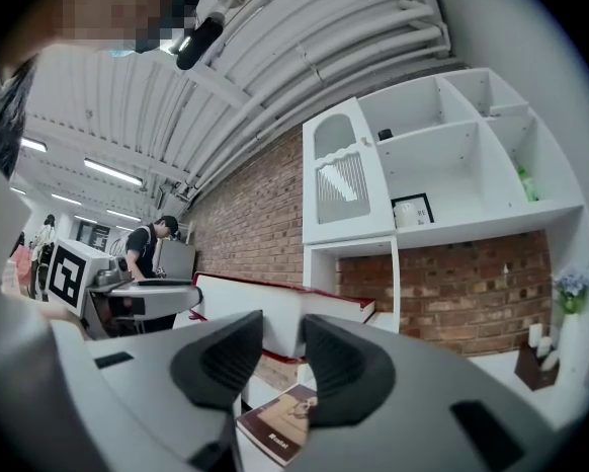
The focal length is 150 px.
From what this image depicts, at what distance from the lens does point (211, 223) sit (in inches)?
77.64

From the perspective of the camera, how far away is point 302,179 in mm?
1067

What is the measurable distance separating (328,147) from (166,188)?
3.452m

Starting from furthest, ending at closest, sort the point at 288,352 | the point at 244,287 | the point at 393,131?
the point at 393,131 → the point at 244,287 → the point at 288,352

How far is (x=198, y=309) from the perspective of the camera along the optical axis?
0.151 m

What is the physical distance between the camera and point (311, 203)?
55.2cm

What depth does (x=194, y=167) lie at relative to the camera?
1838 millimetres

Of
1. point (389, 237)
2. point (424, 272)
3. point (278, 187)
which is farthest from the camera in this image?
point (278, 187)

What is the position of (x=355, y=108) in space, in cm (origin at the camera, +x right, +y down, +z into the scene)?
(26.1, -53.6, 52.0)

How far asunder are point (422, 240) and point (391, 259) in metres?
0.216

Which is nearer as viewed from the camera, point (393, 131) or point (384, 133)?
point (384, 133)

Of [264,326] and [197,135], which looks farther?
[197,135]

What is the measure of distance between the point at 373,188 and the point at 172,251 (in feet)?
7.446

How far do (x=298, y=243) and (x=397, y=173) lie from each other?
653 millimetres

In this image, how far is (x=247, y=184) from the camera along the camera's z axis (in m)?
1.558

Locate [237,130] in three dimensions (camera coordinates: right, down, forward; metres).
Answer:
(-0.695, -1.315, 1.616)

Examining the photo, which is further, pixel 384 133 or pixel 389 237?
pixel 384 133

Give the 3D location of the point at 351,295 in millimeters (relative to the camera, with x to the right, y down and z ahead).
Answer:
(273, 280, 676)

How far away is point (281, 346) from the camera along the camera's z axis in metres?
0.092

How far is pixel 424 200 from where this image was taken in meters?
0.510

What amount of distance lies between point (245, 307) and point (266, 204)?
1.209m

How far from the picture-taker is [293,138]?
126.3 centimetres
